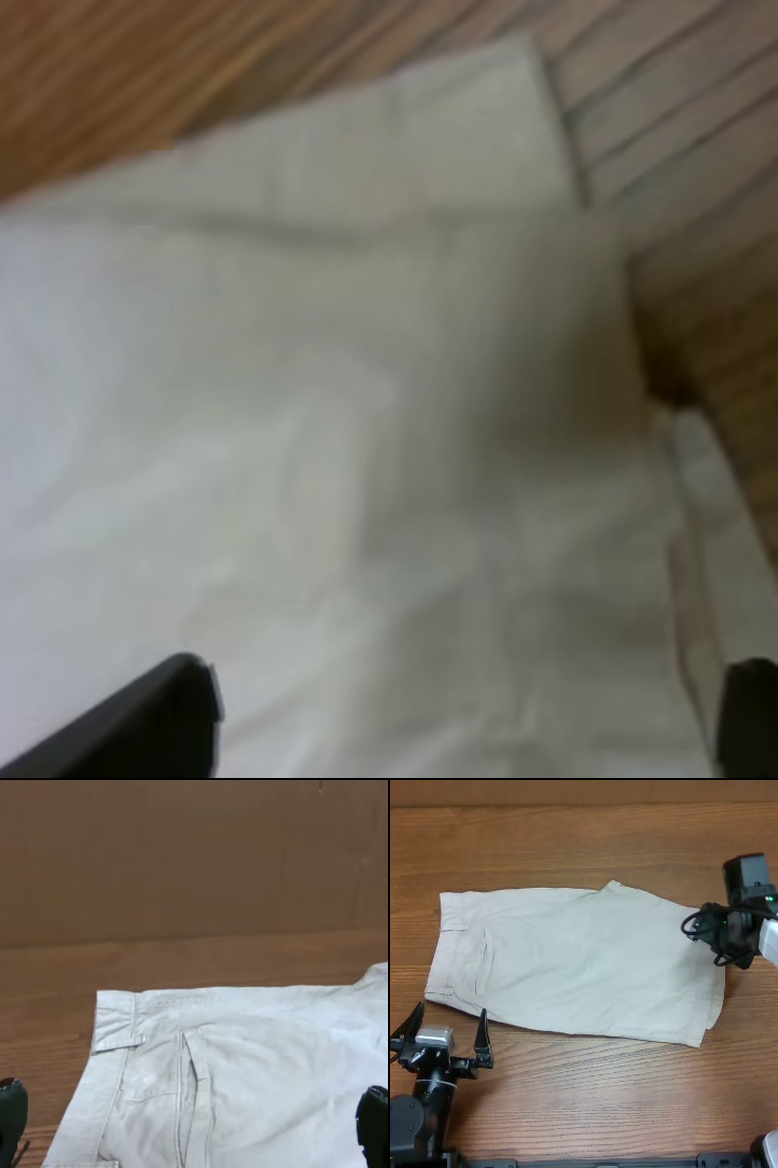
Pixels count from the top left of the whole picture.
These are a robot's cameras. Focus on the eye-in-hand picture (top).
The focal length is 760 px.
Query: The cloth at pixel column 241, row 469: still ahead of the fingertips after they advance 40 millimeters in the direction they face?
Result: Yes.
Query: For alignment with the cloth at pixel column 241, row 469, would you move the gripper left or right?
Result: Looks like left.
